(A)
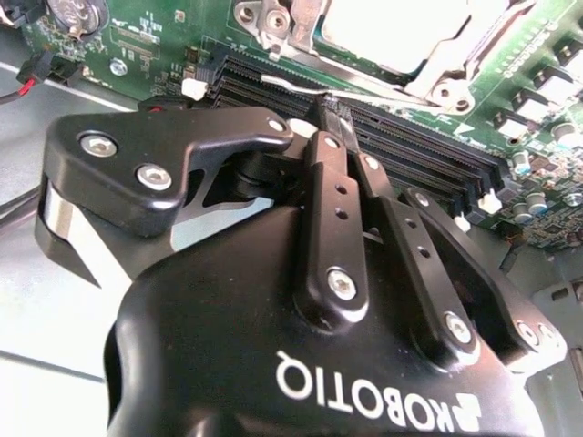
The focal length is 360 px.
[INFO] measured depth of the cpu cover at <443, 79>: 5.4 in
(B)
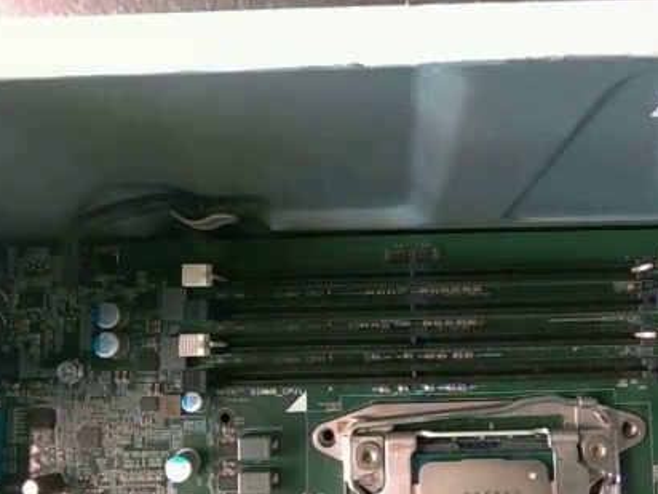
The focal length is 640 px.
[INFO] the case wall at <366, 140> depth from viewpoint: 5.0 in
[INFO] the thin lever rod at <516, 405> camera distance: 7.4 in
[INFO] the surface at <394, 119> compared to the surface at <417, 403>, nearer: The surface at <394, 119>
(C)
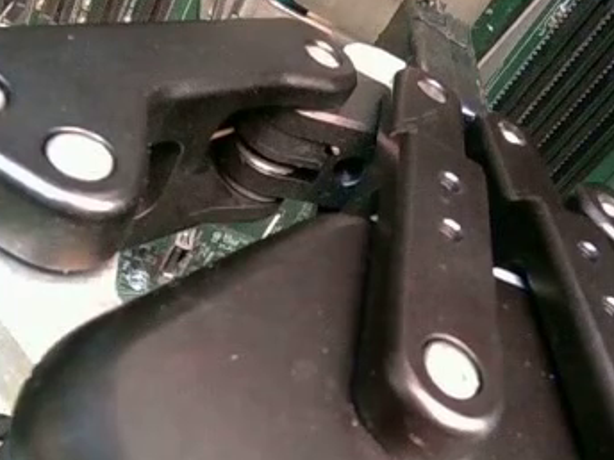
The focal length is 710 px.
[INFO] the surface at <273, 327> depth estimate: 2.6 in
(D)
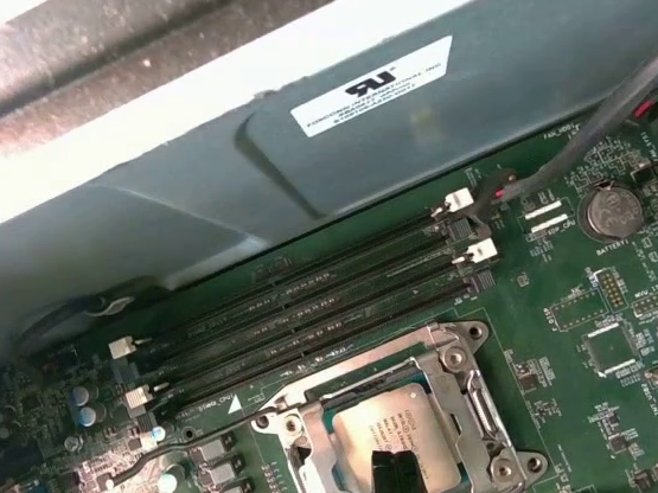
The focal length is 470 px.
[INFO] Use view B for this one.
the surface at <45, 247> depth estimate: 8.5 in
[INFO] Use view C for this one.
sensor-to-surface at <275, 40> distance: 4.1 in
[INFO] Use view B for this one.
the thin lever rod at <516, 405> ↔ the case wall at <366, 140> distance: 4.1 in
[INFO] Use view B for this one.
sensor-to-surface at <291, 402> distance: 7.8 in
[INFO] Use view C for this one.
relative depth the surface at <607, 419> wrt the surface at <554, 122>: -5.2 in
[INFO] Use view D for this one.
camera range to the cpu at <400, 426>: 7.0 in
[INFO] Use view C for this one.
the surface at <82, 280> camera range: 2.9 in
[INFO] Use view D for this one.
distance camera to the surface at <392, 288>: 7.4 in
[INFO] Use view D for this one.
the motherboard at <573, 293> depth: 7.2 in
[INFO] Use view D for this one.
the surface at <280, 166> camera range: 4.3 in
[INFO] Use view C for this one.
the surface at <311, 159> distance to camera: 4.2 in
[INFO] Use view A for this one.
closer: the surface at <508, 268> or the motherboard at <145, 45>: The motherboard at <145, 45>
